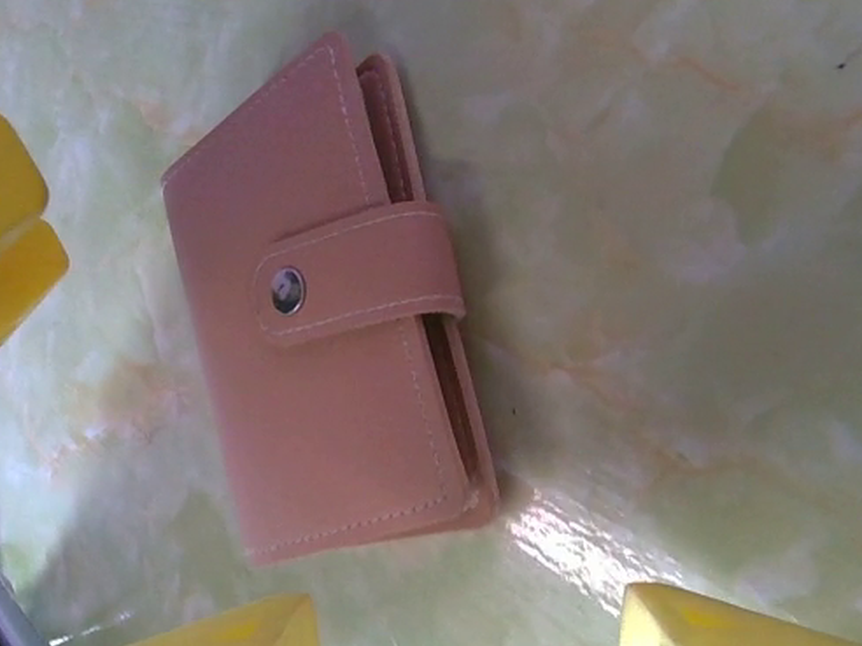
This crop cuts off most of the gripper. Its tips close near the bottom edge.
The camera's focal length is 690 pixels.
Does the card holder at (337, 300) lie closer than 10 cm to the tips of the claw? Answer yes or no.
yes
